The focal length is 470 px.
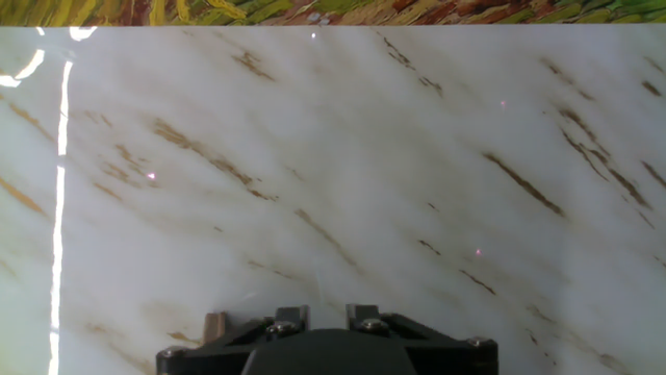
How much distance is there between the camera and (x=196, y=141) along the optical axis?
42.5 cm

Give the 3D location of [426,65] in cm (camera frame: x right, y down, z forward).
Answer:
(8.1, -10.6, 42.5)

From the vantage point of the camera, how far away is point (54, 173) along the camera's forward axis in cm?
42.5

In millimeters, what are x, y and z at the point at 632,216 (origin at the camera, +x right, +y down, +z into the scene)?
(263, 29, 420)

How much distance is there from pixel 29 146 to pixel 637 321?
22.26 inches

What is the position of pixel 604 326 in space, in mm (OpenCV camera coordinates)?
(237, 127, 418)

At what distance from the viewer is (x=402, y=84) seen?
1.393 feet

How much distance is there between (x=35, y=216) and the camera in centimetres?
42.5

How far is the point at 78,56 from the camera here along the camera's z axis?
1.401 feet

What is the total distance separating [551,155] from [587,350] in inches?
6.90

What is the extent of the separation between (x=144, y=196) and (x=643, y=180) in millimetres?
447

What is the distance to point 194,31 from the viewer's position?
16.80 inches

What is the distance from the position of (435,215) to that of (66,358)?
1.165ft

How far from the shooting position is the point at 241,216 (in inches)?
16.69

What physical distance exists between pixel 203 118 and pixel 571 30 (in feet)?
1.117

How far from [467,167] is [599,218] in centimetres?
12.5

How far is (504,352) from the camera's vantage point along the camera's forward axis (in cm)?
42.0

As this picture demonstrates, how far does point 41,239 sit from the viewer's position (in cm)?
42.4
